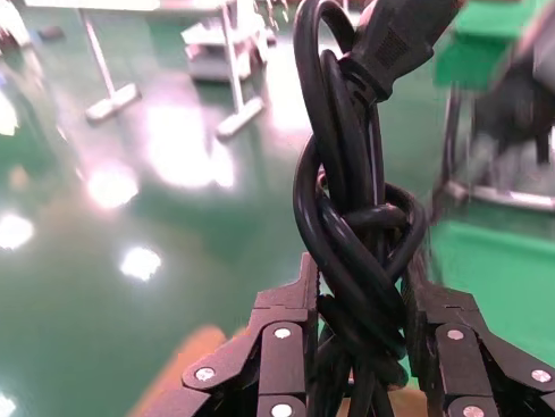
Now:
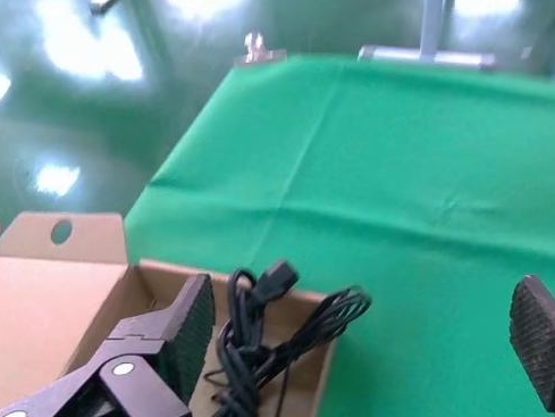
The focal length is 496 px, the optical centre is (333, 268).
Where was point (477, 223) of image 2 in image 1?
out of view
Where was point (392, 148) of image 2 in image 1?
[495, 300]
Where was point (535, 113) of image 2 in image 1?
out of view
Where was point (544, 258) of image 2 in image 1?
out of view
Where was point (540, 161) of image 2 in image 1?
out of view
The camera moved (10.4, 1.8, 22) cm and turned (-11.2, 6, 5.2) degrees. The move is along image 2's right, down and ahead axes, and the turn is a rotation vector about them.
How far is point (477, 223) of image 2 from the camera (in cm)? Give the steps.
Same point in image 1: out of view, so can't triangulate
Depth ≈ 51.2 cm
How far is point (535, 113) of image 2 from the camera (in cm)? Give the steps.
Same point in image 1: out of view, so can't triangulate
Depth ≈ 62.4 cm
